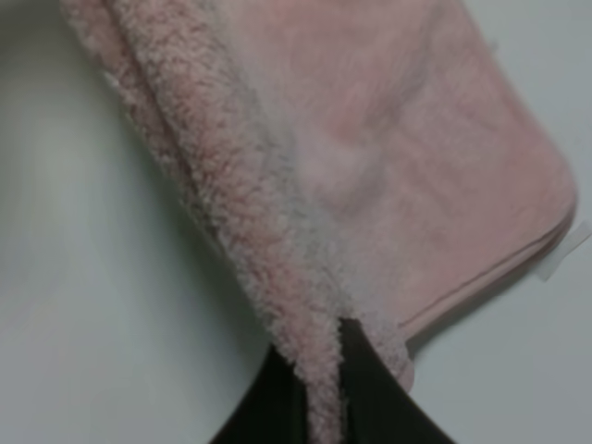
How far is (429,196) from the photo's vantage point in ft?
0.90

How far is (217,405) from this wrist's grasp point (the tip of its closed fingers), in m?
0.15

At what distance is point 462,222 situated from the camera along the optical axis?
273 mm

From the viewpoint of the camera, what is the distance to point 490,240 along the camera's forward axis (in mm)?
272

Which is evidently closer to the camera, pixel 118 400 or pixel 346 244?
pixel 118 400

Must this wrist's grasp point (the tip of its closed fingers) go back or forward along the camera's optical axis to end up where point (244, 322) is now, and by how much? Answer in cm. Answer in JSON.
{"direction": "forward", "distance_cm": 14.6}

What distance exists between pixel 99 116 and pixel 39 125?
0.095ft

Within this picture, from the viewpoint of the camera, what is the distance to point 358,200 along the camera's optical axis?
0.871ft

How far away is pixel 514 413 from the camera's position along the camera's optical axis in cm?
9.8

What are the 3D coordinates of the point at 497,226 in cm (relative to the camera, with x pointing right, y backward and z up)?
(10.0, -27.5, -0.1)

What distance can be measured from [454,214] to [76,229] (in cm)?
18.3

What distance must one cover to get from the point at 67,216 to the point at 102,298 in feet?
0.14

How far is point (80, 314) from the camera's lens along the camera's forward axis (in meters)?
0.26

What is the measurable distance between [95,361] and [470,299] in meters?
0.18

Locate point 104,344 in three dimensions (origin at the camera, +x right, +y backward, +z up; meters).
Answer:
(-0.087, -0.257, -0.055)

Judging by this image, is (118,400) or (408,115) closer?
(118,400)

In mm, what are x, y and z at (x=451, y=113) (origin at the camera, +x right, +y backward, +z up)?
(82, -289, 57)

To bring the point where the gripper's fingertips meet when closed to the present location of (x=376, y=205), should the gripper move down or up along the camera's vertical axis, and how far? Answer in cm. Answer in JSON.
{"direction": "up", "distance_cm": 4.0}

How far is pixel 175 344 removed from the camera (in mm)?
260

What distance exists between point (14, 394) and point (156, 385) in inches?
6.78

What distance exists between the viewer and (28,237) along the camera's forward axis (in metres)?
0.27

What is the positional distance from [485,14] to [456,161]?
0.10m

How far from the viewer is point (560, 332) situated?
0.28 metres

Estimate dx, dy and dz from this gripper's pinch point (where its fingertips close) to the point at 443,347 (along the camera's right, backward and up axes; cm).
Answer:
(6.6, -14.5, -2.7)

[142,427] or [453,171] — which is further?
[453,171]
